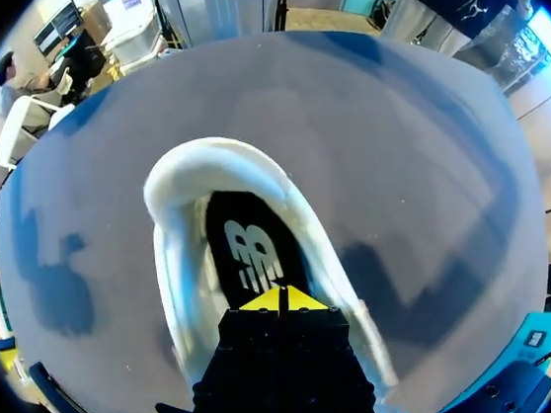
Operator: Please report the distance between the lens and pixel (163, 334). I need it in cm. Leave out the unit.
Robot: 15.2
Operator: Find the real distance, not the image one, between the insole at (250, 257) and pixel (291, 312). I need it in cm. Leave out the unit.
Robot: 4.4
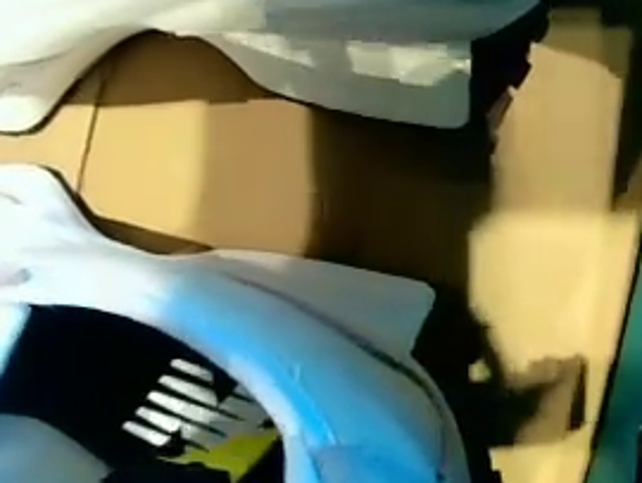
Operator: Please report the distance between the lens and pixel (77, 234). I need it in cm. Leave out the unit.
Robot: 17.5
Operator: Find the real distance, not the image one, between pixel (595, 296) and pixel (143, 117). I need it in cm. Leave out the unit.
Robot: 17.5
